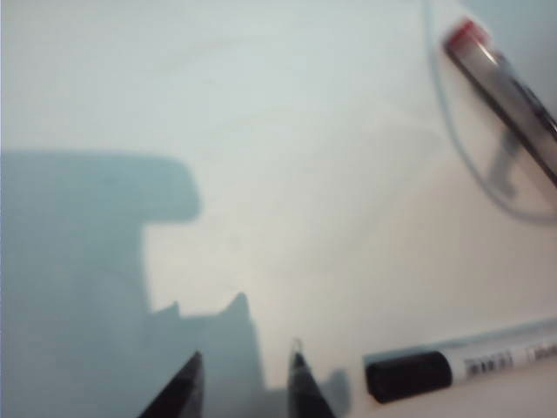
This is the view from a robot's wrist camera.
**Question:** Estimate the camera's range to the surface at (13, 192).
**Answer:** 13.7 cm

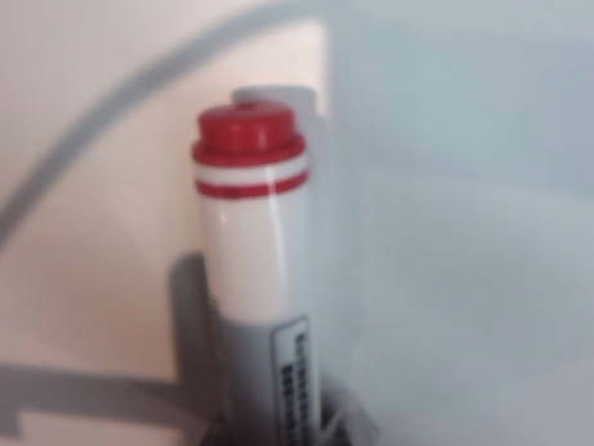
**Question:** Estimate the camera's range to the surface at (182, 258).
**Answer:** 9.8 cm

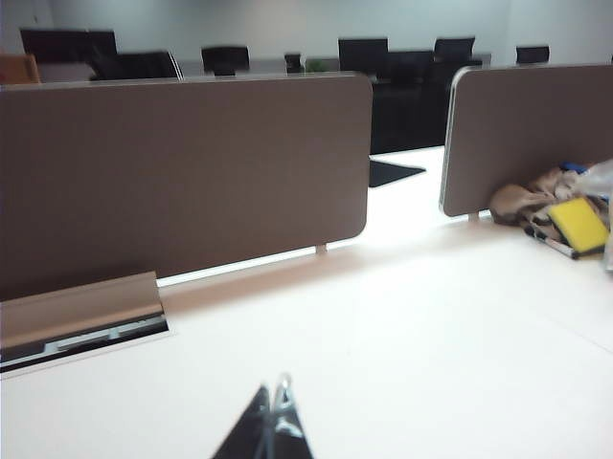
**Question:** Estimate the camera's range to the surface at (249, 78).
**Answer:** 68.6 cm

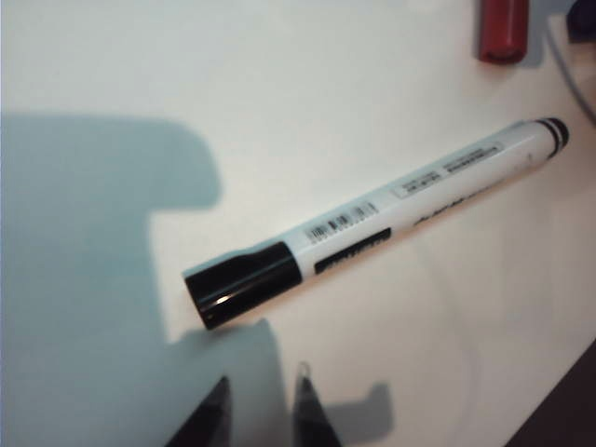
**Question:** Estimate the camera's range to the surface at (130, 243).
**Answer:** 12.4 cm

